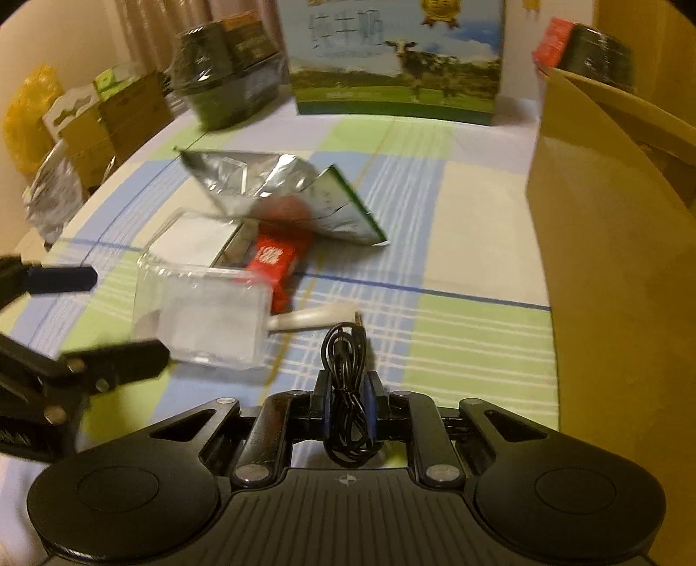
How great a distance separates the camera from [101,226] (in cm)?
32.5

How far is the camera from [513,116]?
0.382 m

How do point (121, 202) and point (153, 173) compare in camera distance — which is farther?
point (153, 173)

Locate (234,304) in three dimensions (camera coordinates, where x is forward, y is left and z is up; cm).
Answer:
(20.3, 7.3, -0.2)

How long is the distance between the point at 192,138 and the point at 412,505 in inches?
21.54

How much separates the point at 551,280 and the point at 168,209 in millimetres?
374

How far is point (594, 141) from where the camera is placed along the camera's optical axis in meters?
0.119

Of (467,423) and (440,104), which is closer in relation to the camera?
(467,423)

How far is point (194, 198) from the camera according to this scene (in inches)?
12.63

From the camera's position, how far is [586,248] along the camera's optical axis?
140 mm

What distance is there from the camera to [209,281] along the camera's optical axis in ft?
0.675

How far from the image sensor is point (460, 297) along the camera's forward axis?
0.691 feet

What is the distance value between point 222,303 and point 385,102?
343 mm

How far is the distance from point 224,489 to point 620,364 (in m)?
0.144

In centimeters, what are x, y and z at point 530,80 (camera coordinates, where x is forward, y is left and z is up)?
(43.6, -34.5, 41.7)

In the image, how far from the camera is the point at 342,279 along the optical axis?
230 mm

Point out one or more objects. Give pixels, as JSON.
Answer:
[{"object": "coiled black cable", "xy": [347, 370]}]

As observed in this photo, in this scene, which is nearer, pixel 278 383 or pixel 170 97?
pixel 278 383
